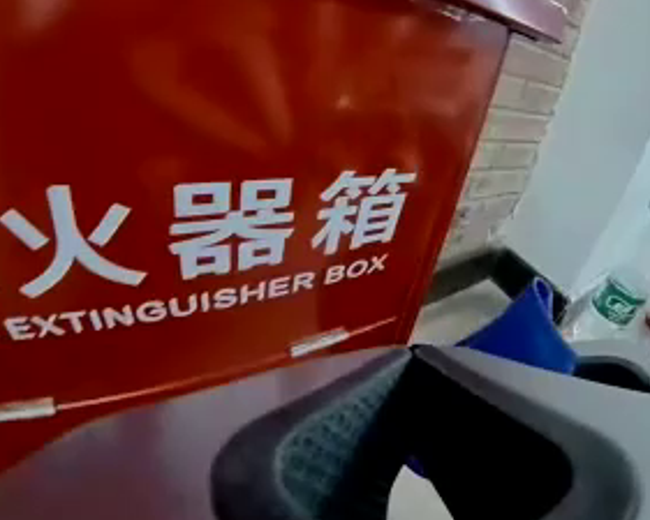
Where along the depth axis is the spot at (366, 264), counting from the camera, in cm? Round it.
19 cm
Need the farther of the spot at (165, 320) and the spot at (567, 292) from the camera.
The spot at (567, 292)
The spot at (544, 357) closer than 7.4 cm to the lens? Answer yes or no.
No
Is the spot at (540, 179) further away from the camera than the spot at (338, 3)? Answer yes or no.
Yes
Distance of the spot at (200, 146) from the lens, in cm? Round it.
11 cm
